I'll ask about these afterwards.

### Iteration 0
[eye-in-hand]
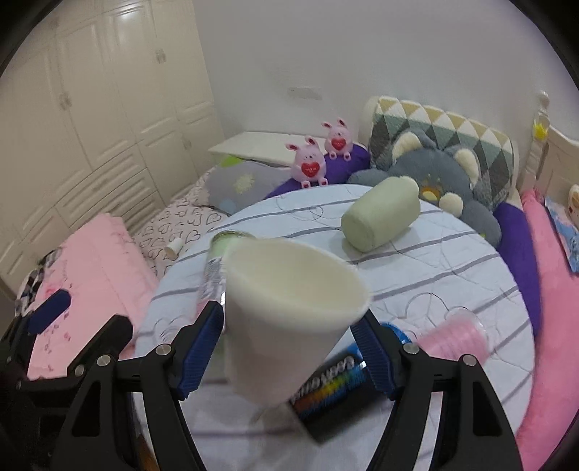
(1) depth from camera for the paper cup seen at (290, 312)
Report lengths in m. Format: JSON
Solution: {"result_m": 0.084}
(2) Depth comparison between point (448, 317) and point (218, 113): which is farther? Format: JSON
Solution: {"result": "point (218, 113)"}
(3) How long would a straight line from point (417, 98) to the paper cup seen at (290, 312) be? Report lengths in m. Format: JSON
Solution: {"result_m": 1.124}
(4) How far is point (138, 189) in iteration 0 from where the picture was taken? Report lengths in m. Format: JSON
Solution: {"result_m": 1.384}
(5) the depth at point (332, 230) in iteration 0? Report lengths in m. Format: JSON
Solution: {"result_m": 0.324}

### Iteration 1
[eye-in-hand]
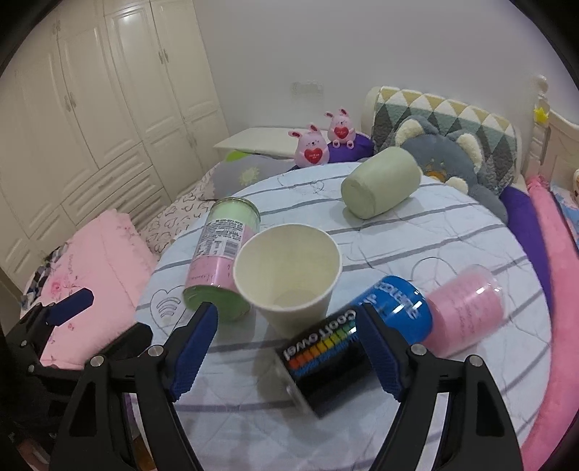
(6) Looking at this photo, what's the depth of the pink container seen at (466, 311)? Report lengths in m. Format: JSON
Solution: {"result_m": 0.118}

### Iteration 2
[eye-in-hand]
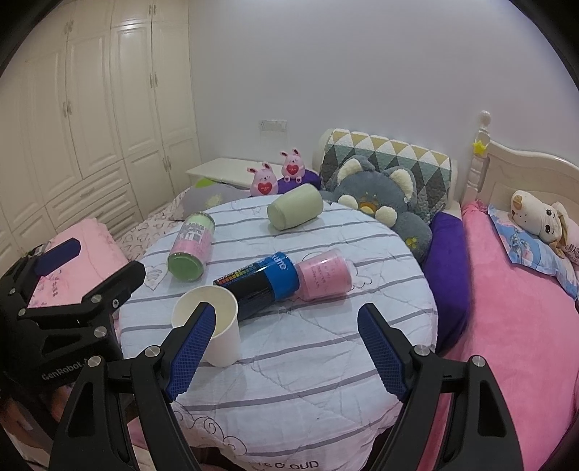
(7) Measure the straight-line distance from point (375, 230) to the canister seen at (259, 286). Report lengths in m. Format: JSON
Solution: {"result_m": 0.294}
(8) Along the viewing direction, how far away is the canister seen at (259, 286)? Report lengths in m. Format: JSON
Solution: {"result_m": 0.277}
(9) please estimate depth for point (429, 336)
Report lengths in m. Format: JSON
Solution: {"result_m": 0.254}
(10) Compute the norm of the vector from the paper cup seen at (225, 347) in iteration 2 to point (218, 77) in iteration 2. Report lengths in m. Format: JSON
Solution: {"result_m": 1.891}
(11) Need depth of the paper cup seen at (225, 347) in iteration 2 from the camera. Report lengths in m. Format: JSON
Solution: {"result_m": 0.206}
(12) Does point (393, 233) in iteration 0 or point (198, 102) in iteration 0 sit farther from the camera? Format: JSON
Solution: {"result": "point (198, 102) in iteration 0"}
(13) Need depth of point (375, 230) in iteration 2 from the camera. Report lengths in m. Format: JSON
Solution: {"result_m": 0.447}
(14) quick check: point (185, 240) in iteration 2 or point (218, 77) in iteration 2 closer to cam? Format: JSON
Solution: {"result": "point (185, 240) in iteration 2"}
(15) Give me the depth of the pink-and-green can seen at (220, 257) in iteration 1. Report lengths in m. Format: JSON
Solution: {"result_m": 0.190}
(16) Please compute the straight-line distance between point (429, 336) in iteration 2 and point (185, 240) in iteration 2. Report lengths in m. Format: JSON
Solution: {"result_m": 0.403}
